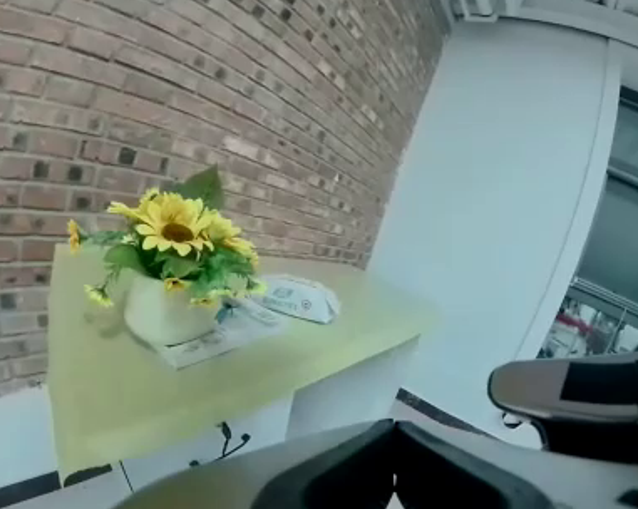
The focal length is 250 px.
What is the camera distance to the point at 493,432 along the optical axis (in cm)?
97.4

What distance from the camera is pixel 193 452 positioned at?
30.4 cm

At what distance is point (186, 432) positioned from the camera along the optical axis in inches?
8.14

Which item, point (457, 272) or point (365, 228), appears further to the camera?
point (365, 228)

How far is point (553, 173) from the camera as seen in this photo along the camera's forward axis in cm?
94.5

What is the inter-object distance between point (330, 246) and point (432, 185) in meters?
0.703

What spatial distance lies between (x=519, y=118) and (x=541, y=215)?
592 millimetres

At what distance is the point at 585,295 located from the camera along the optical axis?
94.3cm

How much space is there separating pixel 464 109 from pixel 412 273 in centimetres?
105.9

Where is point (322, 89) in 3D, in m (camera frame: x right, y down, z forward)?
(-0.014, -0.642, 0.941)

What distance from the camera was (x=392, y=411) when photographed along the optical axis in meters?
1.264

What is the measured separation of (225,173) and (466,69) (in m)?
1.587

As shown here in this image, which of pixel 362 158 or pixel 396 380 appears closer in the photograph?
pixel 396 380

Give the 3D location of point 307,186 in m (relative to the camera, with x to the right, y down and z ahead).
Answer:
(-0.052, -0.277, 1.062)

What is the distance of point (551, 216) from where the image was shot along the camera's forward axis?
93.7cm

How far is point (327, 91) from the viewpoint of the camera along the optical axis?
3.150 feet

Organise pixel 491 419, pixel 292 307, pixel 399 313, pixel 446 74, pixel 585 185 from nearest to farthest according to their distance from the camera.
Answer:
1. pixel 292 307
2. pixel 399 313
3. pixel 585 185
4. pixel 491 419
5. pixel 446 74

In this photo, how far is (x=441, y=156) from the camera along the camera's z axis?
4.430 feet

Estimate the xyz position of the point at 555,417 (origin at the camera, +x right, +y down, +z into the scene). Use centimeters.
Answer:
(9.9, 7.0, 6.4)

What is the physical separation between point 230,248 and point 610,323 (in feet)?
6.266

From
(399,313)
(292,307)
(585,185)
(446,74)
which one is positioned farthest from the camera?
(446,74)

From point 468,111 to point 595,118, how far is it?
2.433 feet

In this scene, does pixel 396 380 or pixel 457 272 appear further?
pixel 457 272
